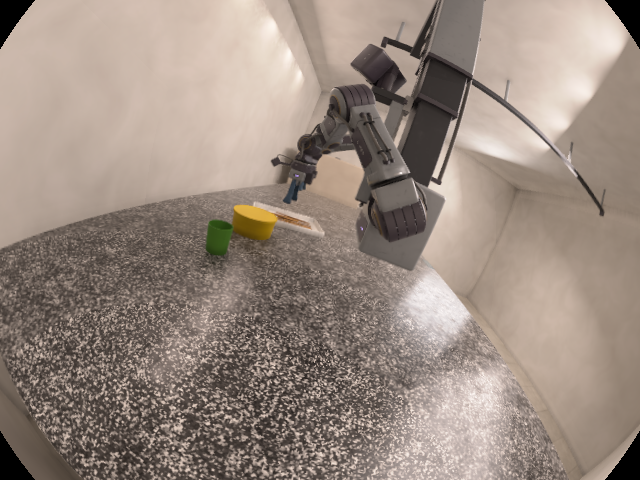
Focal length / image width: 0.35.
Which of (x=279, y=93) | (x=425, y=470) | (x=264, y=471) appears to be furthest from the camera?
(x=279, y=93)

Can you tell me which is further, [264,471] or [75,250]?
[75,250]

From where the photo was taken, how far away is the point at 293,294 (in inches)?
25.42

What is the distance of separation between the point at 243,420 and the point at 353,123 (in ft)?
1.83

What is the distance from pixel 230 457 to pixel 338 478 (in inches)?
6.24

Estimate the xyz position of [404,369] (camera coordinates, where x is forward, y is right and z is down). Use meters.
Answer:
(0.475, 0.214, 0.328)

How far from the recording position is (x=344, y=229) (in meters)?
1.68

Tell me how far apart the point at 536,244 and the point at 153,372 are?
466.4 centimetres

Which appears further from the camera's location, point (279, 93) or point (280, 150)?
point (280, 150)

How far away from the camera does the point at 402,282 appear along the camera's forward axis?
105.7 centimetres

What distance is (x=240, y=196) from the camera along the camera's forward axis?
1.51 meters

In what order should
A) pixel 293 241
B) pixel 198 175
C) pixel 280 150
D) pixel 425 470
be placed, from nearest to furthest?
1. pixel 425 470
2. pixel 293 241
3. pixel 198 175
4. pixel 280 150

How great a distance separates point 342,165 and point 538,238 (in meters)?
3.65

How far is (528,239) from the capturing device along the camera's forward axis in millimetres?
2835

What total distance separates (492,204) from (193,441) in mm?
5121

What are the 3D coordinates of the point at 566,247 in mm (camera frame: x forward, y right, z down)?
(1904, 3723, 113)

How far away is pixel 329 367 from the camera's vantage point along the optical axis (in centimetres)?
42.4

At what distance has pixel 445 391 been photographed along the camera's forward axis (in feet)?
1.37

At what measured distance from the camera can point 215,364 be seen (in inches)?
12.97

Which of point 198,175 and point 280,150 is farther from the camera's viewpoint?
point 280,150

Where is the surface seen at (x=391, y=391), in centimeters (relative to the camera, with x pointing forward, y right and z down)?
(39.7, 15.7, 33.2)

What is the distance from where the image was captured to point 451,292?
3.871ft

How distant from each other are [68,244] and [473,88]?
294.0cm
